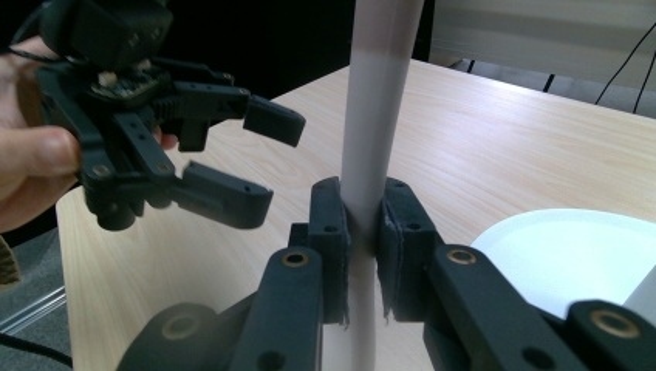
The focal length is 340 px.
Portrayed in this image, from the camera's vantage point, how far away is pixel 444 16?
5.062 feet

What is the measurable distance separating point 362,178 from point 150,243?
0.341 meters

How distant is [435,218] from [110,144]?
0.864ft

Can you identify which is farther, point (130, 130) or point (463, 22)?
point (463, 22)

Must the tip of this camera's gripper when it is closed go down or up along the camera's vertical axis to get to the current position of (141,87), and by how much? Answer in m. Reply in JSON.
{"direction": "up", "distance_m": 0.060}

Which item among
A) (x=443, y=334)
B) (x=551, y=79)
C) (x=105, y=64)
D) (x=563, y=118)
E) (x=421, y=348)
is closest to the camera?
(x=443, y=334)

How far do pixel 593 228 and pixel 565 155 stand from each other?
11.9cm

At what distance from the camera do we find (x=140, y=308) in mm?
291

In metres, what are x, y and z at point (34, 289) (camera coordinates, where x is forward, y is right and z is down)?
(1.196, -1.048, 0.376)

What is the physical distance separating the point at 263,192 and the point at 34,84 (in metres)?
0.130

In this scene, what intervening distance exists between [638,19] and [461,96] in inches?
42.08

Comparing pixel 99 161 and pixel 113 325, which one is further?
pixel 113 325

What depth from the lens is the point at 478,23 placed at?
1.449m

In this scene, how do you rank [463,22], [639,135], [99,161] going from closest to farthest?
1. [99,161]
2. [639,135]
3. [463,22]

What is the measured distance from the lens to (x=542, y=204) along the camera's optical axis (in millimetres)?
311

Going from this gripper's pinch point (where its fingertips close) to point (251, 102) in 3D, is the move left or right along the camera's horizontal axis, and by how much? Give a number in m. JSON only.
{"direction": "left", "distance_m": 0.059}

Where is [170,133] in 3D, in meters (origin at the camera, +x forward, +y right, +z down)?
(0.220, -0.103, -0.034)

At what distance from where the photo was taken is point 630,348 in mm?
46

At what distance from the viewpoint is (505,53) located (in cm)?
143.2

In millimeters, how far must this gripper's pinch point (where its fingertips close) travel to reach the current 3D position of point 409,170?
279

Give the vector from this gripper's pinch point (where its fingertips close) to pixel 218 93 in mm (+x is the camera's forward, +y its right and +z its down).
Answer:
(99, -77, -64)

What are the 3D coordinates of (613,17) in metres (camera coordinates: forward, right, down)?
(1.113, 0.951, -0.557)

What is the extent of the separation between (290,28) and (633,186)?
0.890 m

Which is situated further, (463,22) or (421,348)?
(463,22)

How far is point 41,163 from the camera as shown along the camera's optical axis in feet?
0.485

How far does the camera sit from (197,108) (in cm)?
21.0

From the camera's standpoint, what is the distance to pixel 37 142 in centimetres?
14.6
